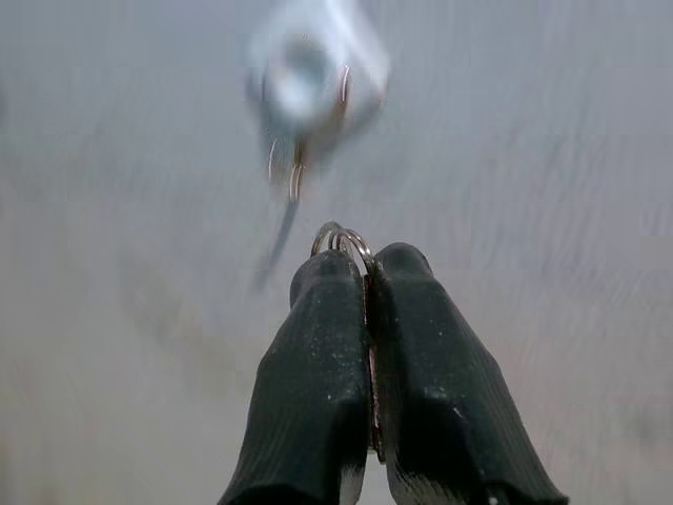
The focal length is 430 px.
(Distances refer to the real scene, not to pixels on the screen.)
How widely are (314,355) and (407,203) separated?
7.3 centimetres

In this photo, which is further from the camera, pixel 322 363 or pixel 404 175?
pixel 404 175

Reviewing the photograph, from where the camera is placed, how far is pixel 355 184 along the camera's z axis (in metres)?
0.13

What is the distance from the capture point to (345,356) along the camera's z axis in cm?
6.2

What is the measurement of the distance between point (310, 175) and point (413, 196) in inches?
1.36

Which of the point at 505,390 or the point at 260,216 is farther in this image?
the point at 260,216

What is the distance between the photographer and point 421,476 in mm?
61

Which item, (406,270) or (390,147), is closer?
(406,270)

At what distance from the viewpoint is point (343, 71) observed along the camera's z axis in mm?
120

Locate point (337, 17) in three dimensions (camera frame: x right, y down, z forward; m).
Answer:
(0.001, -0.061, 0.116)

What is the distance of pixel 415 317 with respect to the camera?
0.07 metres

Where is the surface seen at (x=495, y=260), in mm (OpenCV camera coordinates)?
(44, 4, 117)

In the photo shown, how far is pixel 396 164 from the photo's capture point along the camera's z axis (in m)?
0.12

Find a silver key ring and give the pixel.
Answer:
[342,242]

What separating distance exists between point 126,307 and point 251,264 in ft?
0.35

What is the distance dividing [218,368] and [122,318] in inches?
2.90

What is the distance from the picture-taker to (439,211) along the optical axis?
120 millimetres

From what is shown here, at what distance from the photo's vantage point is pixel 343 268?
90 mm
